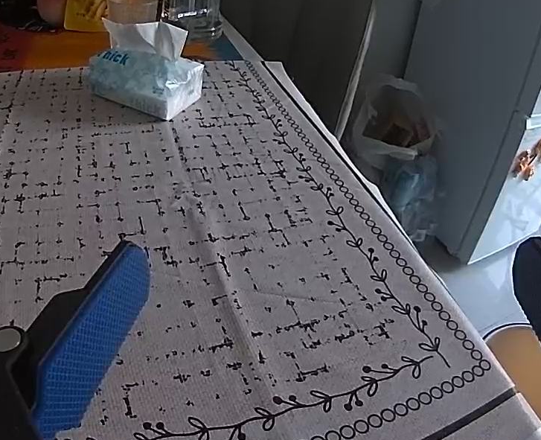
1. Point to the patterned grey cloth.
(47, 205)
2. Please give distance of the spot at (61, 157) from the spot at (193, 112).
197 millimetres
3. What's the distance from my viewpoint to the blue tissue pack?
554 millimetres
